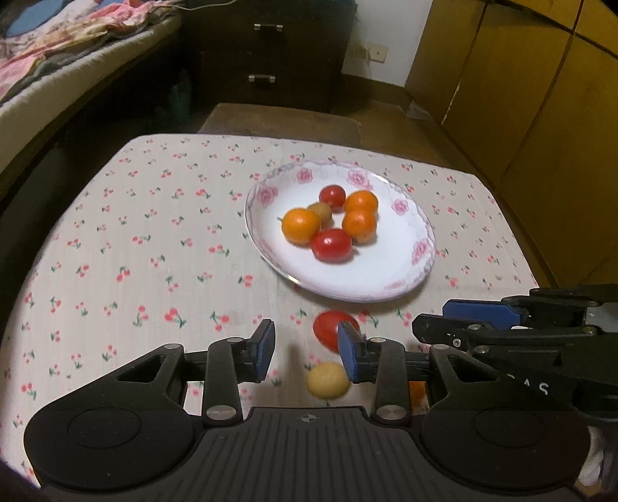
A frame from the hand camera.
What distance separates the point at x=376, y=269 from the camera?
27 cm.

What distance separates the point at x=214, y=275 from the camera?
24 cm.

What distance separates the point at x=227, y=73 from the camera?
84 cm.

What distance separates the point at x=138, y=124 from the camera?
55 cm.

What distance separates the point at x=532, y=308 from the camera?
15 cm.

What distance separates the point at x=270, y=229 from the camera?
27 cm.

